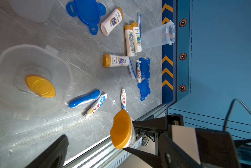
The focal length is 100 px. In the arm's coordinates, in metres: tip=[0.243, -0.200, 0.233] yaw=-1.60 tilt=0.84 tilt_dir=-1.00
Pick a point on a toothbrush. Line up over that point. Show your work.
Toothbrush: at (84, 98)
Spot straight below the gripper: (58, 102)
Gap right in the image: about 0.066 m
Gap up in the image: about 0.003 m
Image right, in the arm's axes = (cos(yaw), sin(yaw)) = (cos(-1.60), sin(-1.60)) = (-0.029, -1.000)
Image up, in the arm's axes = (-sin(yaw), cos(yaw)) = (1.000, -0.029)
Move = gap right * image right + gap up * image up = 0.066 * (-0.029, -1.000) + 0.003 * (1.000, -0.029) = (0.001, -0.066) m
New position = tip + move = (0.243, -0.200) + (0.001, -0.066) = (0.244, -0.266) m
Distance to move = sqrt(0.001^2 + (-0.066)^2) = 0.066 m
Lined up before moving (within 0.02 m)? 0.066 >= 0.02, so no
